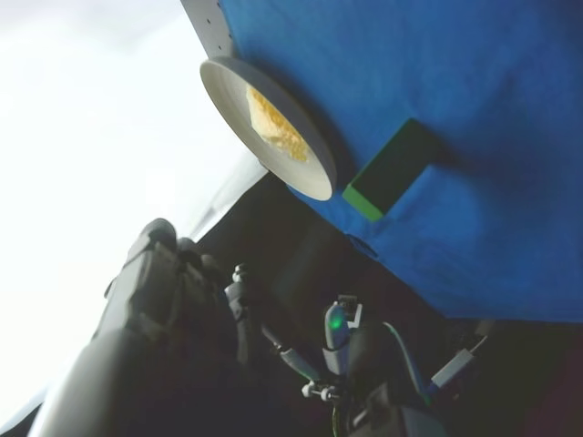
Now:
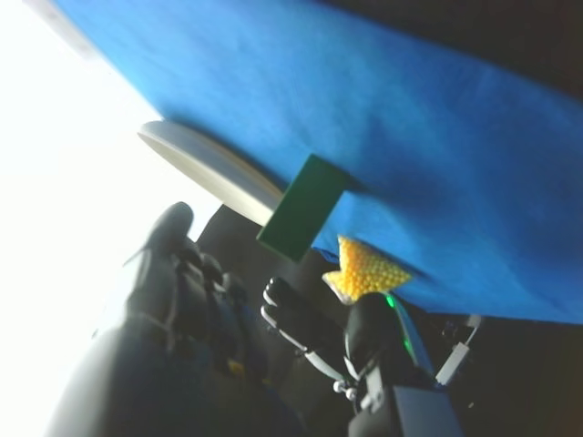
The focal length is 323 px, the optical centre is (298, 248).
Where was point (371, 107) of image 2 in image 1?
[517, 66]
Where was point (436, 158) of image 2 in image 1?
[564, 126]
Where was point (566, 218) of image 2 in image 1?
out of view
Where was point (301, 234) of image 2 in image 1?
[389, 191]
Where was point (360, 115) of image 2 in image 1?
[498, 74]
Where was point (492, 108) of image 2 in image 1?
out of view
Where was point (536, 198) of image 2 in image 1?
out of view
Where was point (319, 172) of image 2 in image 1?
[415, 137]
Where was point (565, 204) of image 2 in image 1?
out of view
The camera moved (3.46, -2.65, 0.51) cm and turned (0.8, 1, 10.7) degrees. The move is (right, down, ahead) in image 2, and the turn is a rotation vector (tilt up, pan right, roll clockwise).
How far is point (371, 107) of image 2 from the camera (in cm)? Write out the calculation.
Same point in image 1: (517, 66)
Lens distortion: too large to triangulate
Depth by eye ≈ 9.3 cm
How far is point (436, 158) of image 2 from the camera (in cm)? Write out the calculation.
Same point in image 1: (564, 126)
Lens distortion: too large to triangulate
Depth by eye ≈ 9.7 cm
